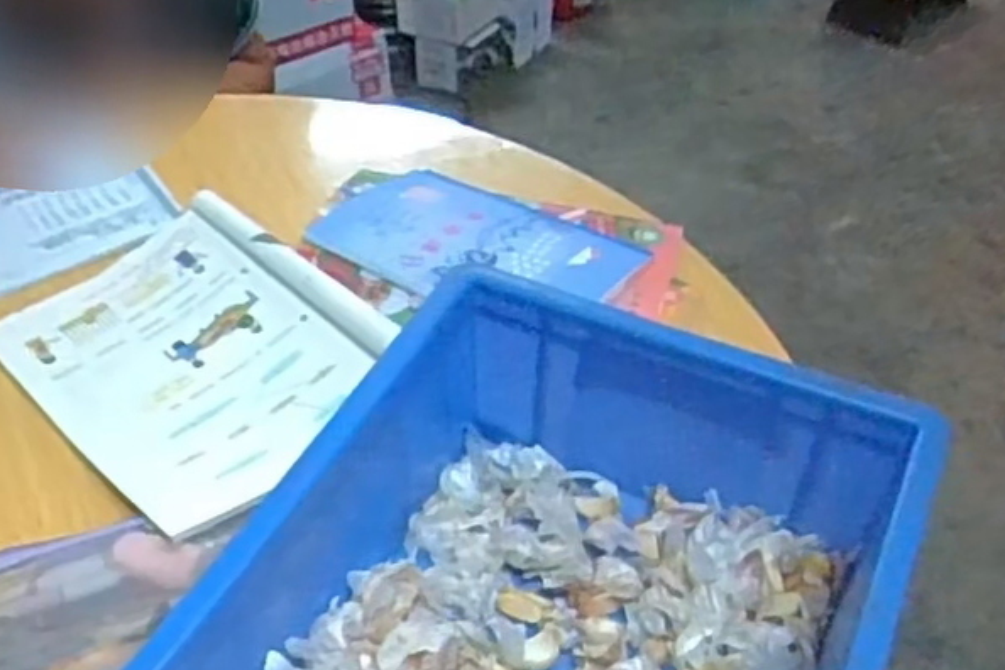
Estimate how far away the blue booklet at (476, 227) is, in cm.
73.3
